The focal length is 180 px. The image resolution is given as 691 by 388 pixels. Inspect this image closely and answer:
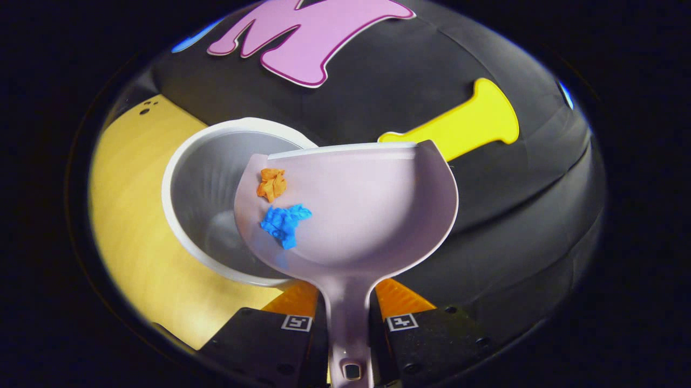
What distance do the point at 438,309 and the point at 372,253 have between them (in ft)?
0.284

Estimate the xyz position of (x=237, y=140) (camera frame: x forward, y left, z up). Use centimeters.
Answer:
(18.8, 14.7, 8.8)

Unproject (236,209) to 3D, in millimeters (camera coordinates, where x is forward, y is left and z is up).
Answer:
(135, 101, -12)

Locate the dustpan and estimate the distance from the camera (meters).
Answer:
(373, 210), 0.163 meters

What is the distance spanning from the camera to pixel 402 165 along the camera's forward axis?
0.572 feet

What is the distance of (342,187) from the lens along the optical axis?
0.172 m

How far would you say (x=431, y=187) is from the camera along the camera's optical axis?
15.8 centimetres

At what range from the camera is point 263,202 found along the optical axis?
16.9cm

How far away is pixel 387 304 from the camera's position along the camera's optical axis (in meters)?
0.086

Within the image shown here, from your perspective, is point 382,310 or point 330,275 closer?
point 382,310

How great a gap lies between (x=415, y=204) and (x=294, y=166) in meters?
0.137

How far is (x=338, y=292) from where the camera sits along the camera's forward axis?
105 mm

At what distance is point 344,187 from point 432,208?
3.53 inches

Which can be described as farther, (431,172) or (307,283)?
(431,172)

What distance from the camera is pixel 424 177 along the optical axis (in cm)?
16.7

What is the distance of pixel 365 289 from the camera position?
0.103m

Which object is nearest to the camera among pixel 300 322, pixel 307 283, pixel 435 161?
pixel 300 322

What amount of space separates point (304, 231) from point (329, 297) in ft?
0.259
